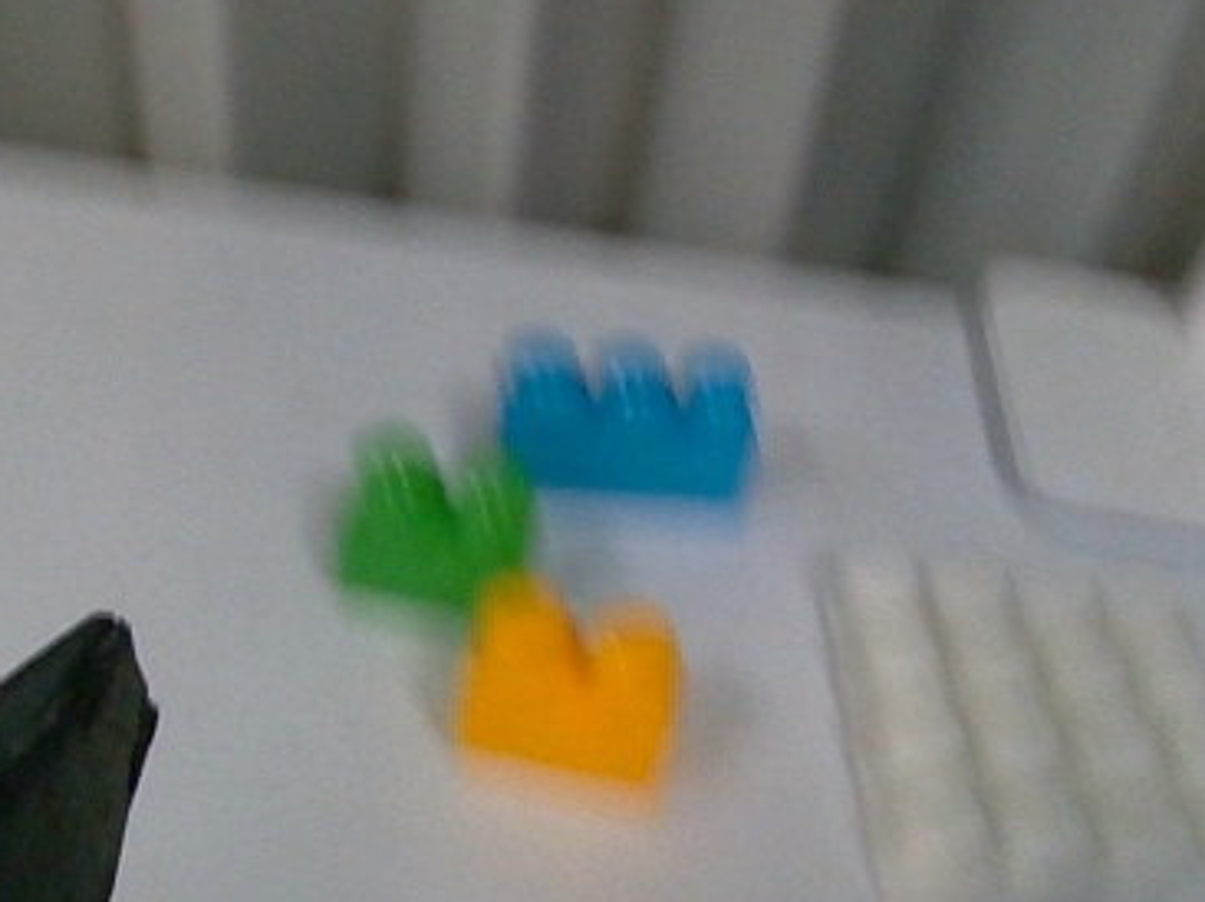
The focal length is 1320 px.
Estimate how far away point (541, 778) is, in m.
0.403
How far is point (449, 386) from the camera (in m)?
0.550
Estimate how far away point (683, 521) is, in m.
0.498
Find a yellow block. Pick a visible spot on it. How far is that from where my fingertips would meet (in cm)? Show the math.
Where the fingertips would meet: pixel (678, 665), depth ≈ 10.2 cm
Yellow block: pixel (567, 683), depth ≈ 38.0 cm
Forward = object depth - fingertip depth = 38.0 - 10.2 = 27.8 cm
Right of the fingertips ≈ -0.4 cm
Down from the fingertips ≈ 5.6 cm
Straight-line distance = √(forward² + right² + down²) = √(27.8² + (-0.4)² + 5.6²) = 28.4 cm
